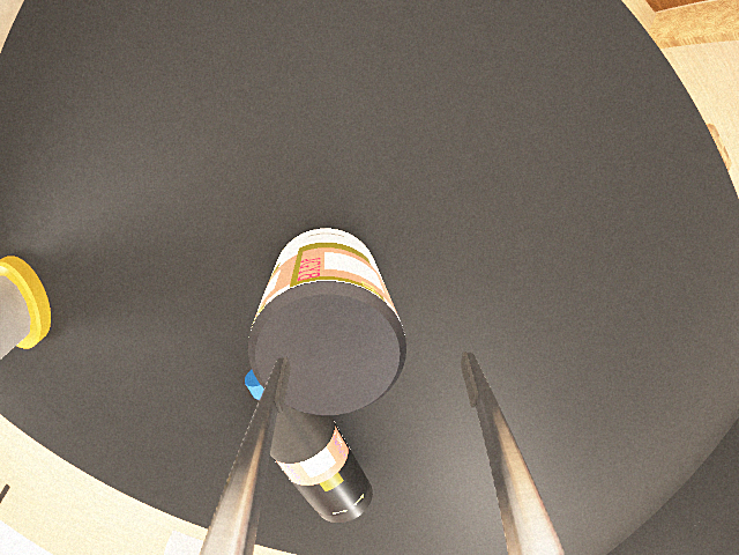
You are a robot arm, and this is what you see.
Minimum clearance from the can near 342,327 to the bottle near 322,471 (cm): 3.0 cm
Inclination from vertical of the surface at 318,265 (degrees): 0°
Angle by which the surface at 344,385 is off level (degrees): 0°
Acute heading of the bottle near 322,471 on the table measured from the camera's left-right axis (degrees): 72°
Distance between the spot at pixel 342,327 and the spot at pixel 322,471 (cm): 16.8 cm
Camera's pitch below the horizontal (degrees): 68°
